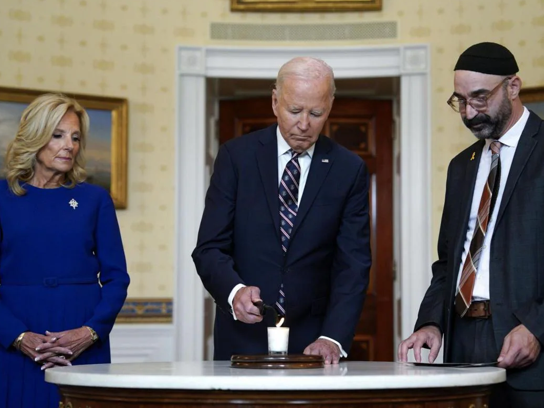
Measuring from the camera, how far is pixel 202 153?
22.1 ft

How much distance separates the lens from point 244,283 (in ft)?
11.2

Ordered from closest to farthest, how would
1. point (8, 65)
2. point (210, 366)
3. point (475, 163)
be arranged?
point (210, 366) < point (475, 163) < point (8, 65)

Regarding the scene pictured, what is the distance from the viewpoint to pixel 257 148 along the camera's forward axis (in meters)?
3.58

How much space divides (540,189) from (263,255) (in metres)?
1.08

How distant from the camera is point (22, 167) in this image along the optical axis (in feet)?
12.0

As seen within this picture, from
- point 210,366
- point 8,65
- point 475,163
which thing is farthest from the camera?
point 8,65

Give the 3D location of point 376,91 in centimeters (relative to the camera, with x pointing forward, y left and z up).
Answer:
(730, -88, 95)

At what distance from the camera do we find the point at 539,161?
3.08m

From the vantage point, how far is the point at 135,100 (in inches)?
261

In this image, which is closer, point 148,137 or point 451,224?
point 451,224

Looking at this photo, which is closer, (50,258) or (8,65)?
(50,258)

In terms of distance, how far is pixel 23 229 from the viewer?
3.57 meters

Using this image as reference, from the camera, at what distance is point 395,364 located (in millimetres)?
2985

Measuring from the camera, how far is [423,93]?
662cm

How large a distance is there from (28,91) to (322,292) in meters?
3.62

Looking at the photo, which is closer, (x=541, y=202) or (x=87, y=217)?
(x=541, y=202)

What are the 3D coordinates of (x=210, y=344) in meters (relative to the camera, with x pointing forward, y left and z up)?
(6.94, 0.49, -1.12)

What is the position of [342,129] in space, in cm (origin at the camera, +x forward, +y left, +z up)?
(743, -60, 63)

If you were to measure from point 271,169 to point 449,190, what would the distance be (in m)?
0.72

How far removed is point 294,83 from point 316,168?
368 millimetres

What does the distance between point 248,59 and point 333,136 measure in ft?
3.61

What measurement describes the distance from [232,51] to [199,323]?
210cm
